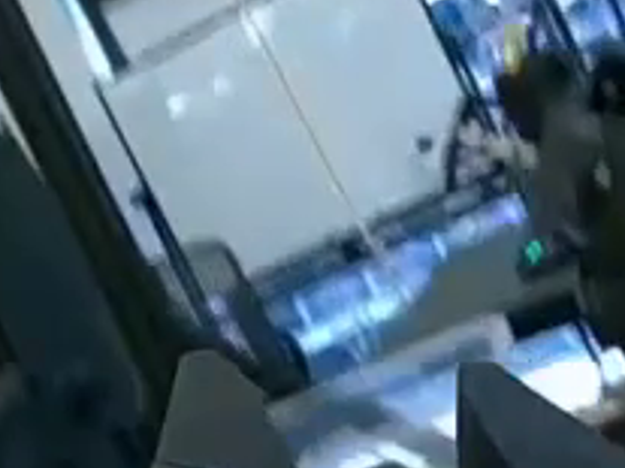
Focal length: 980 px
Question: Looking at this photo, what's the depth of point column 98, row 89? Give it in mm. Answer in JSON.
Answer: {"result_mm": 3670}

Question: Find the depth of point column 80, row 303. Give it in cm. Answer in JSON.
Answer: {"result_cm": 313.5}

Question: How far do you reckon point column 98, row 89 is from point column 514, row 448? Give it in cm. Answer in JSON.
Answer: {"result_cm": 371.4}

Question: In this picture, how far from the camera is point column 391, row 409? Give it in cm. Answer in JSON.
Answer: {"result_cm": 70.8}

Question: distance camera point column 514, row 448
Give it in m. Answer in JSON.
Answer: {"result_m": 0.087}

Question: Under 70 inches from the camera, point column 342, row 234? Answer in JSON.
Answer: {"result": false}

